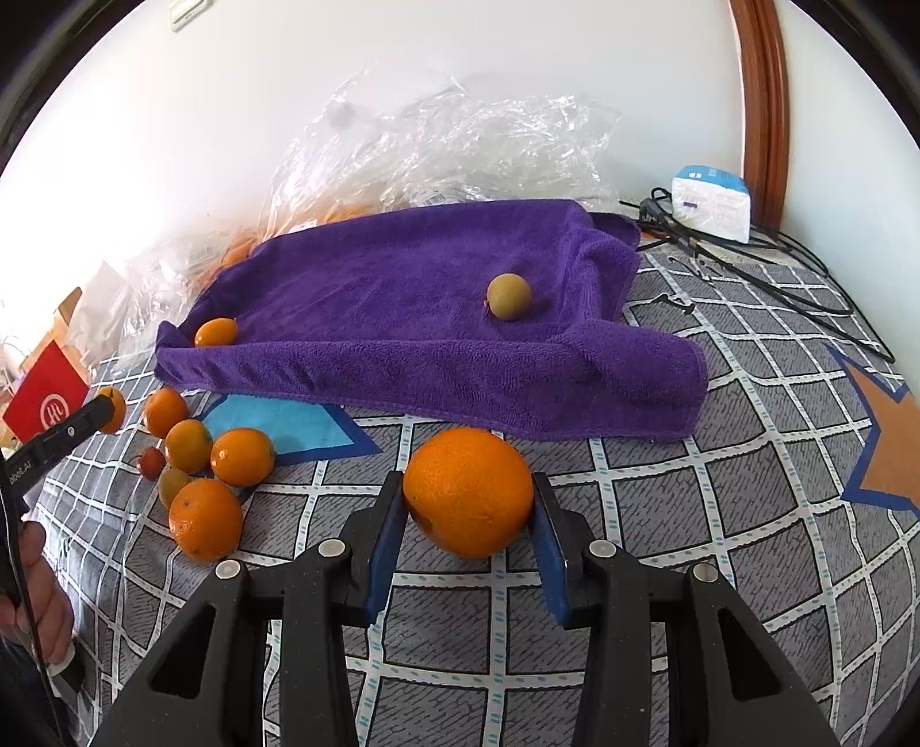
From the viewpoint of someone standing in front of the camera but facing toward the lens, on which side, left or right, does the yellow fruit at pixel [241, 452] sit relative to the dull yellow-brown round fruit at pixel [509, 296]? right
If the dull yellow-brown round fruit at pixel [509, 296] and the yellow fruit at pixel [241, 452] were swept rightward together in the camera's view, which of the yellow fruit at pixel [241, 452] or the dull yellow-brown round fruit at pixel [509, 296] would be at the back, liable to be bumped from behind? the yellow fruit
